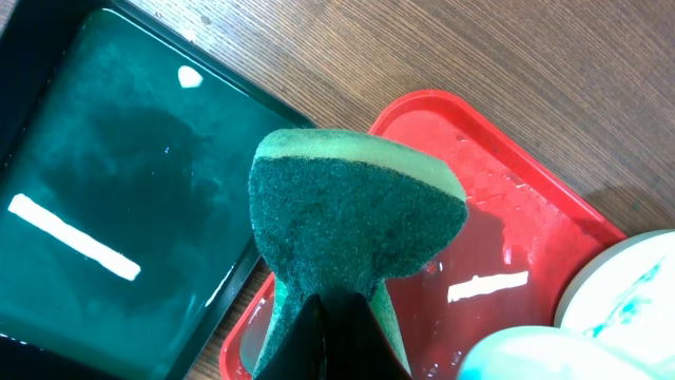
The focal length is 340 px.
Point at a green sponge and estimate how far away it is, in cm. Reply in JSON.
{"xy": [360, 201], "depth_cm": 9.4}
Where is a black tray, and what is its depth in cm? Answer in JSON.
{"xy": [43, 30], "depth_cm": 20.2}
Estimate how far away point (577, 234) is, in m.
0.31
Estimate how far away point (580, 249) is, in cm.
31.6
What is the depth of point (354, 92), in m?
0.26
